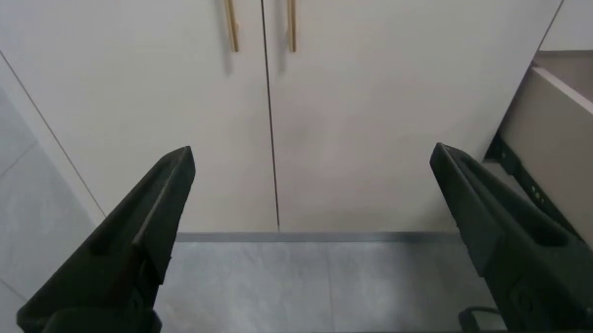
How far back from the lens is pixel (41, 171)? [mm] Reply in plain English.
The depth of pixel (41, 171) is 612 mm.
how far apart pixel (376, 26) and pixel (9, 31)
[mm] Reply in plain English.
The real-world distance between pixel (376, 26) and pixel (9, 31) is approximately 543 mm.
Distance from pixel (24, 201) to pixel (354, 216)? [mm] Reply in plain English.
Straight-line distance, pixel (354, 216) to pixel (24, 201): 669 mm.
